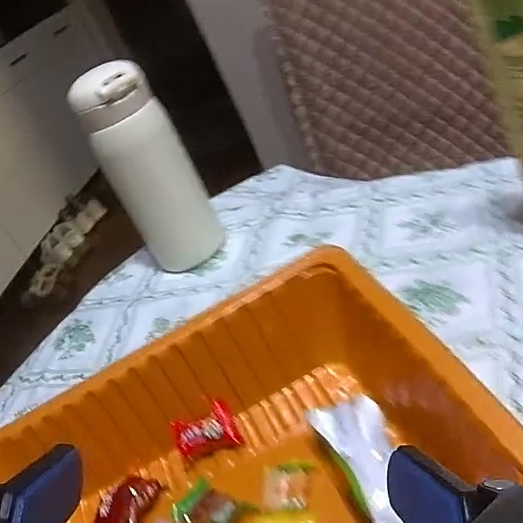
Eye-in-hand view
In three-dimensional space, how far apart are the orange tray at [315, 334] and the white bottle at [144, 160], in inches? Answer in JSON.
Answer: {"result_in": 8}
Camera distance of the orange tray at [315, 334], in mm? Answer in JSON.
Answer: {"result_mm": 344}
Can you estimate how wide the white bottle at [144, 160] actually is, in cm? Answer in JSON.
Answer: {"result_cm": 7}
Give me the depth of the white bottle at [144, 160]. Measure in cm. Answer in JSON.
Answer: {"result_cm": 44}
